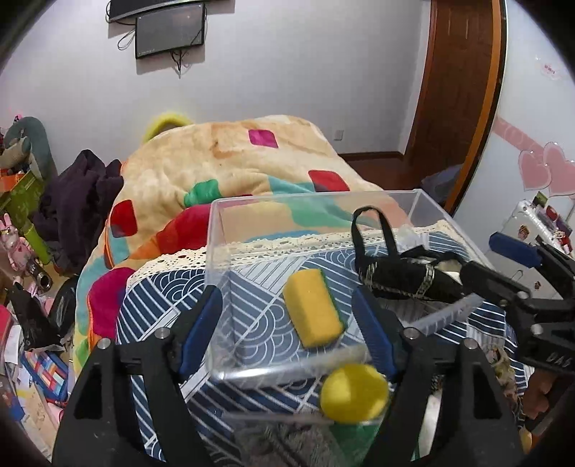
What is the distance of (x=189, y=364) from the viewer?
0.06 metres

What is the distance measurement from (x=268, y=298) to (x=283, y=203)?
0.10 metres

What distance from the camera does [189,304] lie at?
19.2 cm

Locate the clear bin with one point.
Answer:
(229, 230)

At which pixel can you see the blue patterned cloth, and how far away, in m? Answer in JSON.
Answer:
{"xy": [154, 297], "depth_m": 0.193}

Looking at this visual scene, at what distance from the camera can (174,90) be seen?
978 mm

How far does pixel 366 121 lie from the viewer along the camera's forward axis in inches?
66.38

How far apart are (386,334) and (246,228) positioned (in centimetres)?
19.6

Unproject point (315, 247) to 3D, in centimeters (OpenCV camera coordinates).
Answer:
(3.3, 1.8, 26.5)

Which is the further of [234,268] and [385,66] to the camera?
[385,66]

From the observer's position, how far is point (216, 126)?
2.016ft

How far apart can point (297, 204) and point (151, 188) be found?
0.42 metres

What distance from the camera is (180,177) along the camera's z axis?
500 millimetres

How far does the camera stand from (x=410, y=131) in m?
1.84

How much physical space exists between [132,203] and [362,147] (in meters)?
1.94

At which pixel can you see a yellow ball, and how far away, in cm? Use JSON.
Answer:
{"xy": [354, 393], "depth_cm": 10.8}

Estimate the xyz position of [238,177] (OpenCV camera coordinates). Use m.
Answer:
(-0.112, -0.123, 0.476)

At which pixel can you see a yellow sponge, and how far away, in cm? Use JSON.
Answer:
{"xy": [312, 309], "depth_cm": 16.1}

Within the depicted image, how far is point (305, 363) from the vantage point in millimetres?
98

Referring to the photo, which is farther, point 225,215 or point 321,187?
point 321,187
